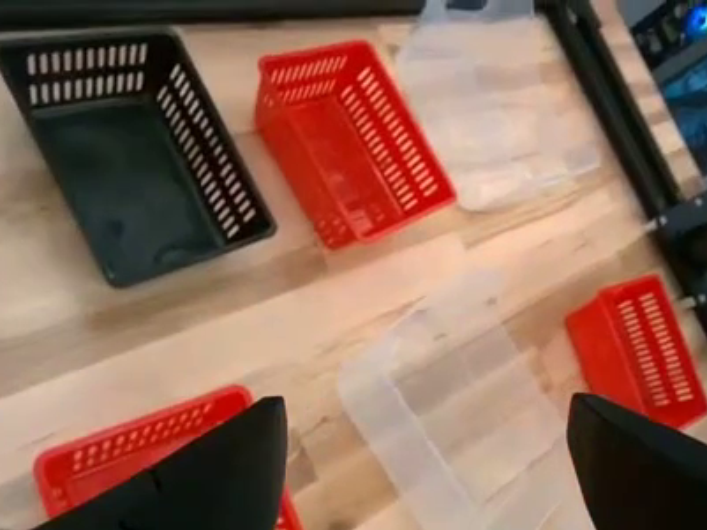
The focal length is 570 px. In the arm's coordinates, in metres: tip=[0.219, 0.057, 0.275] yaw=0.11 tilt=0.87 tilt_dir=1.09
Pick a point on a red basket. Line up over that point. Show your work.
Red basket: at (344, 139)
Where the gripper would land: (127, 491)
Offset right in the picture: about 0.137 m
Offset up in the picture: about 0.298 m
Picture right, in the arm's axes = (cos(yaw), sin(yaw)) = (cos(0.11), sin(0.11)) = (0.994, 0.110)
Picture up, in the arm's axes = (-sin(yaw), cos(yaw)) = (-0.110, 0.994)
Move = offset right * picture right + offset up * picture up = 0.137 * (0.994, 0.110) + 0.298 * (-0.110, 0.994) = (0.103, 0.311) m
Target = tip + move = (0.219, 0.057) + (0.103, 0.311) = (0.322, 0.368) m
Length of the move = sqrt(0.103^2 + 0.311^2) = 0.328 m
Lined up before moving (within 0.02 m)? 0.328 >= 0.02, so no
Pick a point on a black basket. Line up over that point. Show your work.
Black basket: at (113, 99)
Where the gripper would land: (127, 491)
Offset right in the picture: about -0.047 m
Offset up in the picture: about 0.262 m
Picture right, in the arm's axes = (cos(yaw), sin(yaw)) = (cos(0.11), sin(0.11)) = (0.994, 0.110)
Picture up, in the arm's axes = (-sin(yaw), cos(yaw)) = (-0.110, 0.994)
Move = offset right * picture right + offset up * picture up = -0.047 * (0.994, 0.110) + 0.262 * (-0.110, 0.994) = (-0.076, 0.255) m
Target = tip + move = (0.219, 0.057) + (-0.076, 0.255) = (0.143, 0.312) m
Length of the move = sqrt((-0.076)^2 + 0.255^2) = 0.266 m
Lined up before moving (within 0.02 m)? 0.266 >= 0.02, so no
